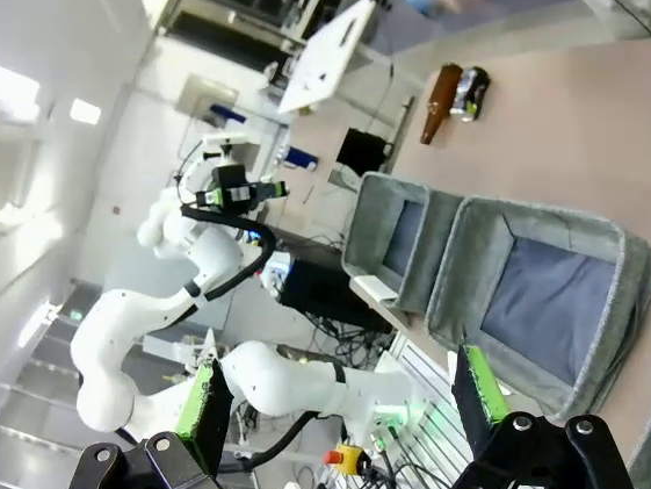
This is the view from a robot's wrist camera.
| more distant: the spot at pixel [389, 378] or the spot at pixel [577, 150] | The spot at pixel [389, 378] |
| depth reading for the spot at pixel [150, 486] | 86mm |
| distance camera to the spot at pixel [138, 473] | 86mm |
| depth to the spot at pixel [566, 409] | 370mm |
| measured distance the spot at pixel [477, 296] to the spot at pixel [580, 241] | 186mm |
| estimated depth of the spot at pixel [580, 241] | 492mm |
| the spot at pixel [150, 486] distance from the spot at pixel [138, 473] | 4mm |
